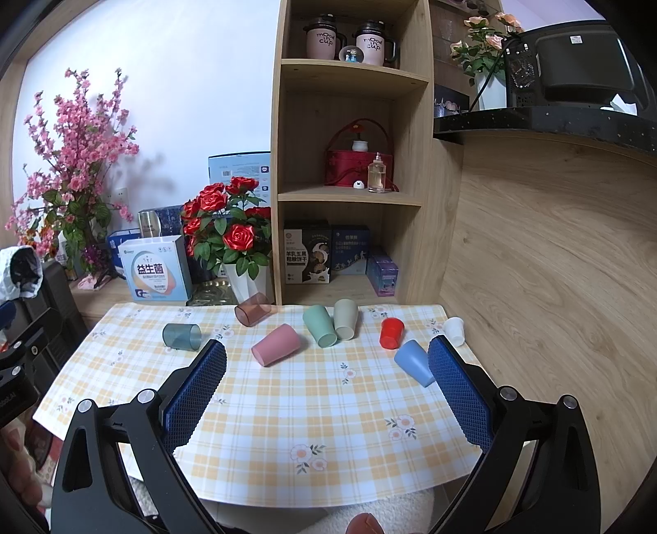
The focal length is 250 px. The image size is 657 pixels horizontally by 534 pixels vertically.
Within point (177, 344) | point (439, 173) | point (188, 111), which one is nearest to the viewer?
point (177, 344)

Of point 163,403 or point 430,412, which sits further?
point 430,412

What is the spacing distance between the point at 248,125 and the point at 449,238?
0.856 metres

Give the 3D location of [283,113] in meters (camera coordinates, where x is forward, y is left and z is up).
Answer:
(0.638, 0.121, 0.472)

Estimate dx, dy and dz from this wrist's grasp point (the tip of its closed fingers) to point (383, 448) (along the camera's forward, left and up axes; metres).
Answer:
(0.250, -0.109, -0.286)

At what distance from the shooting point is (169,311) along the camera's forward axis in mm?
736

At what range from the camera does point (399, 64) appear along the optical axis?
0.661 m

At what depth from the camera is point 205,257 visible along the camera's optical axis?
1.987 ft

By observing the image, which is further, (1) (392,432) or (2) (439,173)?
(2) (439,173)

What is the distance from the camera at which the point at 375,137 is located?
2.816ft

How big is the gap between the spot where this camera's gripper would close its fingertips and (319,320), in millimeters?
528

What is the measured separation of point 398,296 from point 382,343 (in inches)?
11.55

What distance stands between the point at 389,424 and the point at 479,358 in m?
0.343

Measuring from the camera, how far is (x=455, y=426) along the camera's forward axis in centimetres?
40.2

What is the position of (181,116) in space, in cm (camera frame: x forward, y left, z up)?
(79.3, 60.1, 66.4)

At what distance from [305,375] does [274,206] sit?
1.413 feet

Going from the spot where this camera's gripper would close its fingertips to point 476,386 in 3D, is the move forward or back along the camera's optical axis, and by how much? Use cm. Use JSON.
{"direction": "back", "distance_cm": 5.8}

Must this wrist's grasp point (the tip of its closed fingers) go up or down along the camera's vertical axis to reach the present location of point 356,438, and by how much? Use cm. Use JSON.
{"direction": "down", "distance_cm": 27.3}

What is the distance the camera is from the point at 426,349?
0.632 m

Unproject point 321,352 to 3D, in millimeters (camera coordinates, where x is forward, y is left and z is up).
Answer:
(622, 6, -199)

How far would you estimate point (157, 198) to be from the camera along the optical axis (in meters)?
0.936

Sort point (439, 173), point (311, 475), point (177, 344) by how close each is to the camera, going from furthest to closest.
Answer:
1. point (439, 173)
2. point (177, 344)
3. point (311, 475)

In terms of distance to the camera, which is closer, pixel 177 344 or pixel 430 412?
pixel 430 412

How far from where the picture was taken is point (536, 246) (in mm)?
389

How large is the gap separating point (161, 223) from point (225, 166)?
328 millimetres

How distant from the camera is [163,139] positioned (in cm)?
82.3

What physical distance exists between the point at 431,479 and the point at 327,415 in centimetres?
24.6
